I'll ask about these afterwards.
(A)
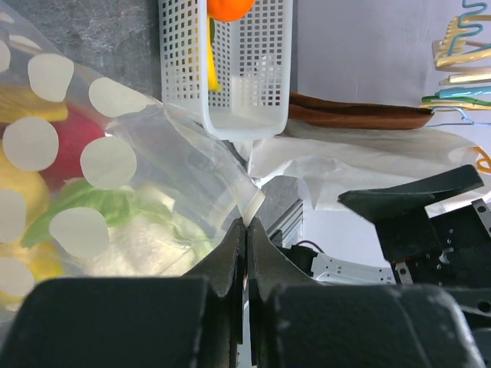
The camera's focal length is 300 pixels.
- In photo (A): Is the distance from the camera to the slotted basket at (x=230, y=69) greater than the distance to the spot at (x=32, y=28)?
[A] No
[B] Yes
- [B] Yes
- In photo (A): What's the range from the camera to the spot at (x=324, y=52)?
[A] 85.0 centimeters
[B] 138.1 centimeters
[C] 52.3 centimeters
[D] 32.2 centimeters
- [A] 85.0 centimeters
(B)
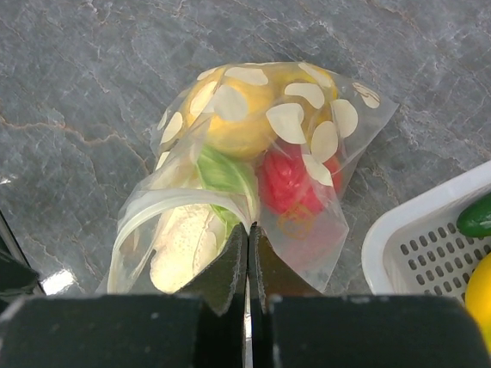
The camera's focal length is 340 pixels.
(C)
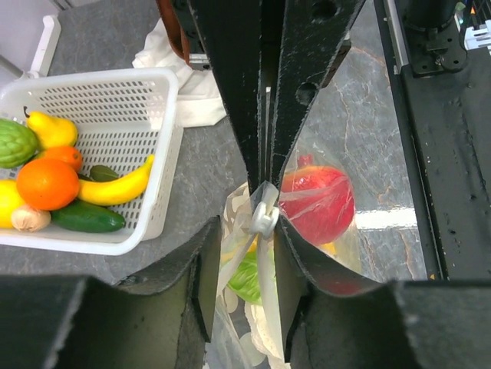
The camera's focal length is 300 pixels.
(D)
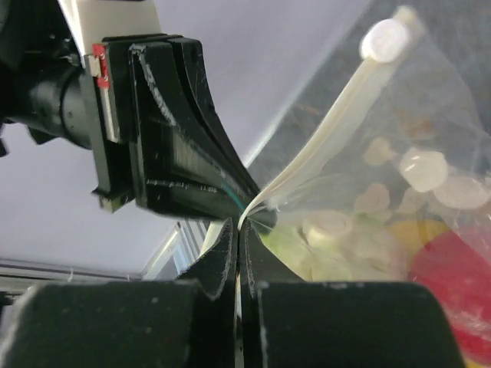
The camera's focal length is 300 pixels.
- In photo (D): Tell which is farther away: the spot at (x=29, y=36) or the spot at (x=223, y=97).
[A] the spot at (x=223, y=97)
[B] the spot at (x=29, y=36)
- [A] the spot at (x=223, y=97)
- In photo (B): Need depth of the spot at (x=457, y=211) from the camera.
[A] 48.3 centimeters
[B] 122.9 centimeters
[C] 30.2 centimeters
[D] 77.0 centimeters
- [C] 30.2 centimeters
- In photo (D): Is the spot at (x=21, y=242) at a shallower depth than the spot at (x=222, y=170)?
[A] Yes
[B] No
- [B] No
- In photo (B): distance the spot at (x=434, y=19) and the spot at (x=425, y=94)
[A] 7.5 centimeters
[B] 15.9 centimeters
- [A] 7.5 centimeters
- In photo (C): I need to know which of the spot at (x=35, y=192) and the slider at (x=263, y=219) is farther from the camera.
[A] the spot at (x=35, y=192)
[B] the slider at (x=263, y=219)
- [A] the spot at (x=35, y=192)
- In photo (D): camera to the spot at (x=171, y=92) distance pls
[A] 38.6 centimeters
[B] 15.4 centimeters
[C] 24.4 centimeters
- [B] 15.4 centimeters
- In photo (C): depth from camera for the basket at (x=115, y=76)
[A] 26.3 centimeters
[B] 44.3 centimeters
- [B] 44.3 centimeters
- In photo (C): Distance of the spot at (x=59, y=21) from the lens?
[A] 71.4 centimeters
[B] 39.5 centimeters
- [A] 71.4 centimeters
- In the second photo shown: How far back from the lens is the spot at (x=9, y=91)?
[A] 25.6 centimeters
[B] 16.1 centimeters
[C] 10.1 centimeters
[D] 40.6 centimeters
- [D] 40.6 centimeters
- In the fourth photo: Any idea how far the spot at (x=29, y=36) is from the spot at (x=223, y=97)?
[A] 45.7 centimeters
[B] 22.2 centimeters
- [A] 45.7 centimeters
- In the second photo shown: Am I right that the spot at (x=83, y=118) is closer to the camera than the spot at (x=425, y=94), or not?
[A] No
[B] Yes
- [A] No
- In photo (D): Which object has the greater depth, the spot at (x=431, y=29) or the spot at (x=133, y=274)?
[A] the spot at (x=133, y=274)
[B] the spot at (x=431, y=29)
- [A] the spot at (x=133, y=274)
